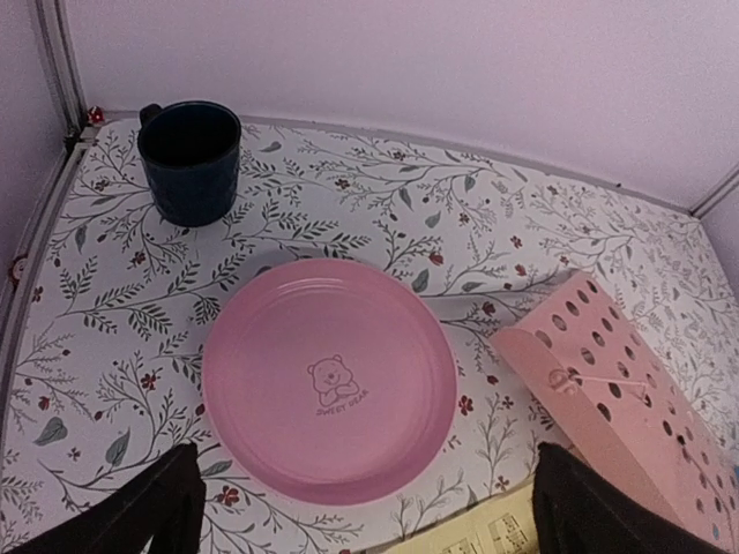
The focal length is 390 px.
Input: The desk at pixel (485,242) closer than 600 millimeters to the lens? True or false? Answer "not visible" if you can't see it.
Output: True.
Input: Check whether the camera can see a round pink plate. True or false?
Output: True.
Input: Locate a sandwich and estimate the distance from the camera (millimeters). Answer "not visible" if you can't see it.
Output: not visible
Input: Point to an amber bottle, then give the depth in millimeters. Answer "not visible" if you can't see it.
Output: not visible
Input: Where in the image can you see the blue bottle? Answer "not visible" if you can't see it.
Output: not visible
